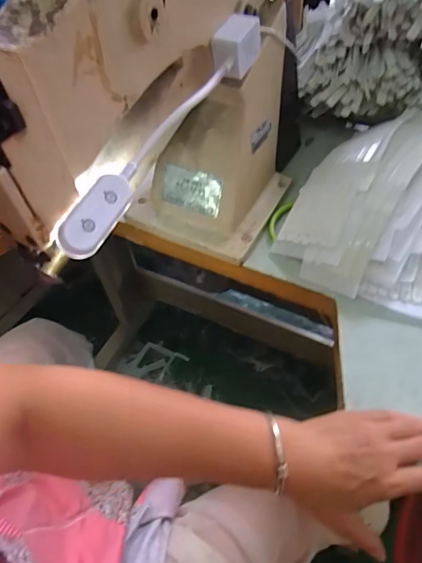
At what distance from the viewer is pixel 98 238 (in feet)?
1.045

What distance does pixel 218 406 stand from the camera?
0.345 m

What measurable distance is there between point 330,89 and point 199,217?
0.943ft

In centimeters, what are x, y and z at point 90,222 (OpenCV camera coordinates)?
(-9.3, -4.5, 31.4)

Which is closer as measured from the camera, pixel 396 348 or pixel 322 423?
pixel 322 423

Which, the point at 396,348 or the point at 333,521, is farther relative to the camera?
the point at 396,348

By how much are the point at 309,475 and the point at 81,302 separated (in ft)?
3.914

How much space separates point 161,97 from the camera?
407mm

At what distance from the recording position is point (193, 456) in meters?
0.324

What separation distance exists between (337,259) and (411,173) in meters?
0.134

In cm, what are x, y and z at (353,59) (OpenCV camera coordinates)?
(21.1, -33.0, 60.5)

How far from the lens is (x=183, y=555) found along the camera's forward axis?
1.546 ft

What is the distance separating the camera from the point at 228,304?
3.656ft

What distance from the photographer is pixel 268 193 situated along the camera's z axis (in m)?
0.595

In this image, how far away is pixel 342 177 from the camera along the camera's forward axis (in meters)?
0.538

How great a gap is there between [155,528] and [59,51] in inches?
20.25

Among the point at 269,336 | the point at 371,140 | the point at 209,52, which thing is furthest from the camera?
the point at 269,336

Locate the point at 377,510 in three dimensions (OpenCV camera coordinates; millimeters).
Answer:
(356, 491, 871)

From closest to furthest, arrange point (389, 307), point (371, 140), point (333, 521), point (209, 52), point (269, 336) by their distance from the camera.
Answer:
point (333, 521) < point (209, 52) < point (389, 307) < point (371, 140) < point (269, 336)

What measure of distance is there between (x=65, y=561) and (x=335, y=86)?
0.715 m

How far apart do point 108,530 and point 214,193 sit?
0.432 m

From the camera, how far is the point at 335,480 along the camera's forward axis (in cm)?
34.2

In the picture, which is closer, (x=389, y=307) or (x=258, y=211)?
(x=389, y=307)
